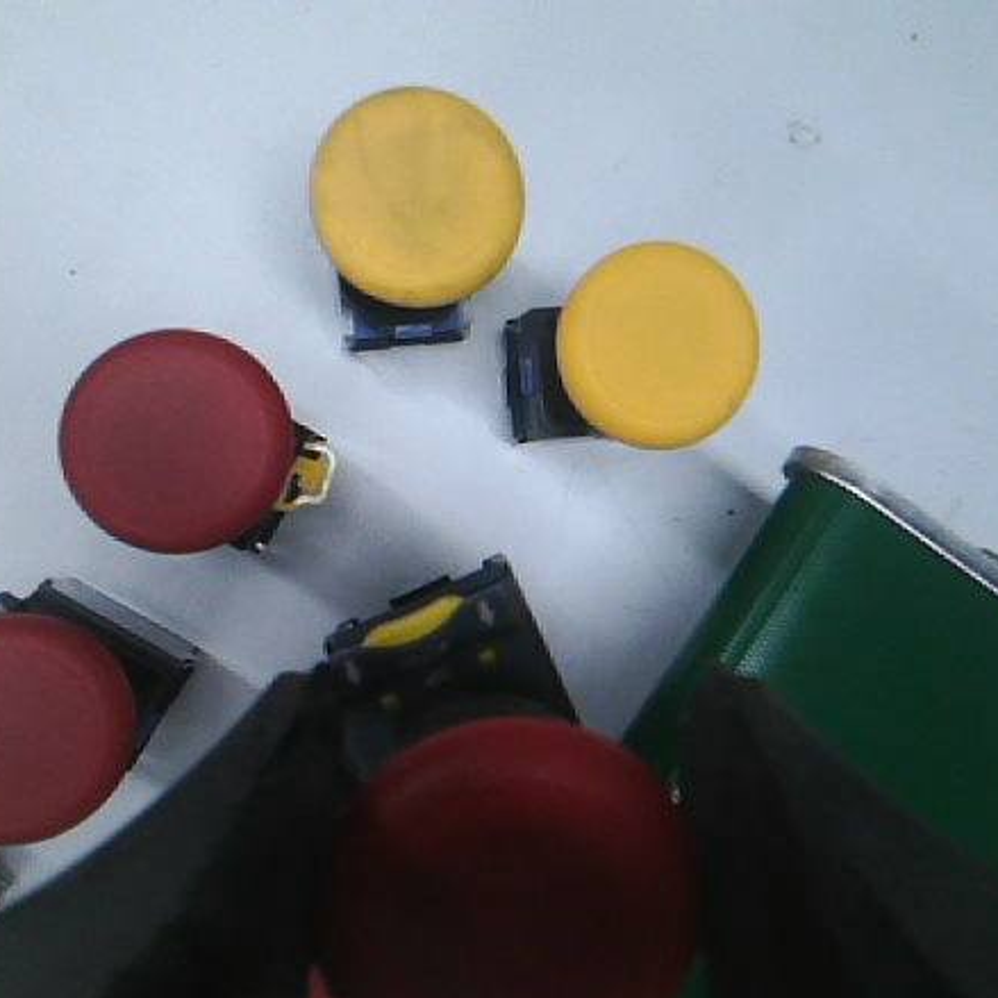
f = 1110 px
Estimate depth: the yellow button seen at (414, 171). 195mm.
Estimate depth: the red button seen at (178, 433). 188mm.
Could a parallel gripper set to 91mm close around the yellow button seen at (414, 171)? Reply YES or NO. YES.
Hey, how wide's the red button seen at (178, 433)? 38mm.
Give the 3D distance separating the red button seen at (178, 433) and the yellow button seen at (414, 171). 61mm.
